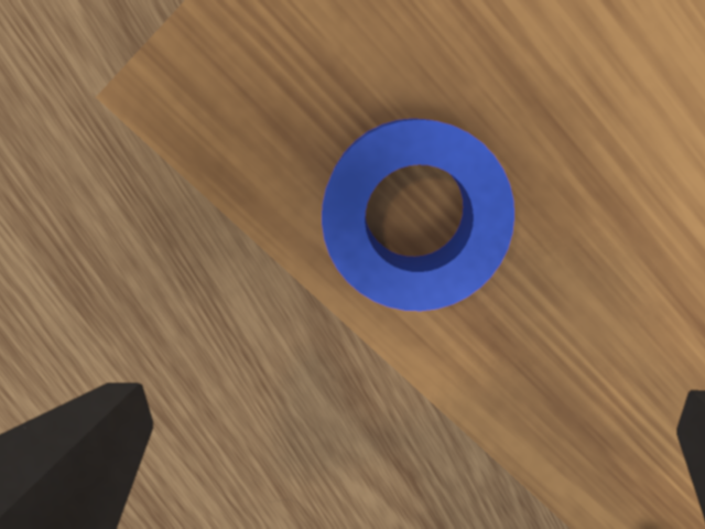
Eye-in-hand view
Which way should the end effector shift to line up with point (629, 69), left or right?
Right.

Which side of the fingers is point (41, 323) on, and how far over? Roughly is fine. Don't use digits.
Left by twelve centimetres.

Work out how far the gripper fingertips are from the roll of tape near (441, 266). Roughly is fine. Don't use digits.
Seven centimetres.

The gripper should point straight at point (324, 52). How far must it move in each in-plane direction? Roughly is fine. Don't use digits.
Left by three centimetres / up by five centimetres.

In this picture, how far from the camera is point (324, 52)? Roughly is fine. Don't use digits.
Seventeen centimetres.

